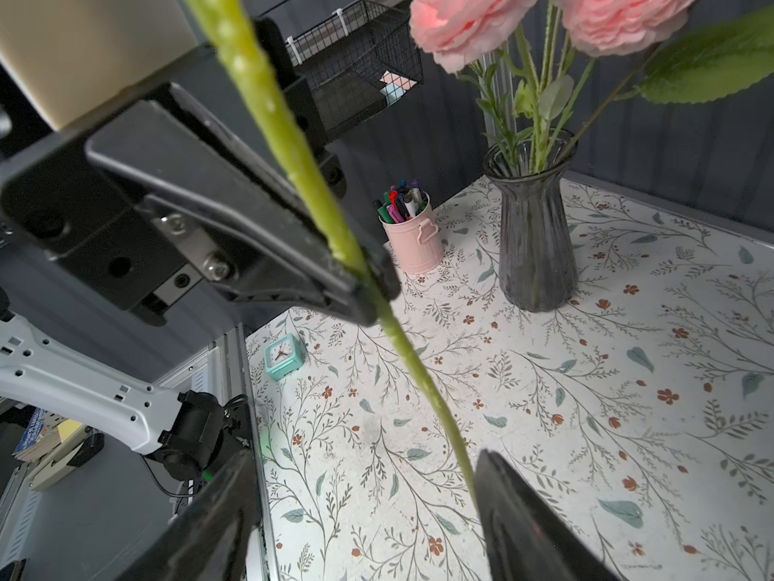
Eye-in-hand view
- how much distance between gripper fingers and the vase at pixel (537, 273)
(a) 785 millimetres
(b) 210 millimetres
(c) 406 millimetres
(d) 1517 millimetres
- (c) 406 millimetres
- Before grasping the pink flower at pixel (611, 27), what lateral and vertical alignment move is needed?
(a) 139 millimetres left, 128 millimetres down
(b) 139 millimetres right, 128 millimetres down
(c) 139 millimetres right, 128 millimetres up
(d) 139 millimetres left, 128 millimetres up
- (c) 139 millimetres right, 128 millimetres up
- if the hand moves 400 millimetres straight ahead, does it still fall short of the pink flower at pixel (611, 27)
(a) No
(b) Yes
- (a) No
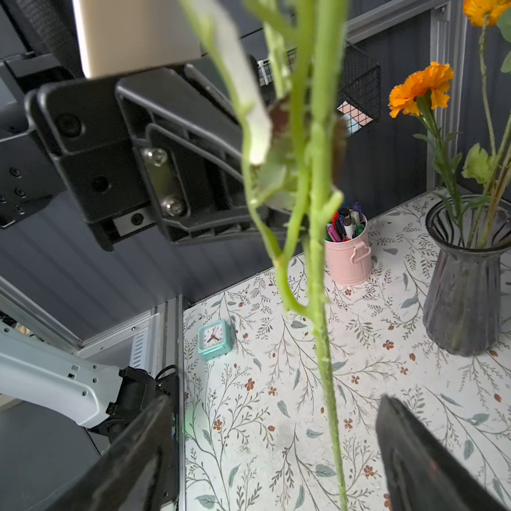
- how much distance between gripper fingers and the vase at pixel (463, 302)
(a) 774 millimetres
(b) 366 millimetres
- (b) 366 millimetres
